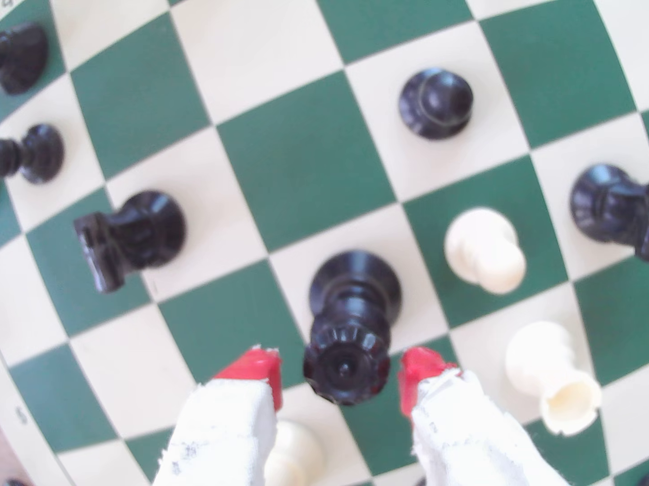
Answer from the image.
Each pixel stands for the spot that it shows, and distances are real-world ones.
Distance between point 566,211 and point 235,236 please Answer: roughly 90 mm
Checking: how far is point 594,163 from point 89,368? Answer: roughly 165 mm
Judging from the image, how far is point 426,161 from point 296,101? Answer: roughly 37 mm
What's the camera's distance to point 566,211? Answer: roughly 139 mm
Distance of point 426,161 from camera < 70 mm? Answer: no
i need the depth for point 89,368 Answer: roughly 162 mm
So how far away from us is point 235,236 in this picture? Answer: roughly 149 mm
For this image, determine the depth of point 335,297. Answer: roughly 124 mm
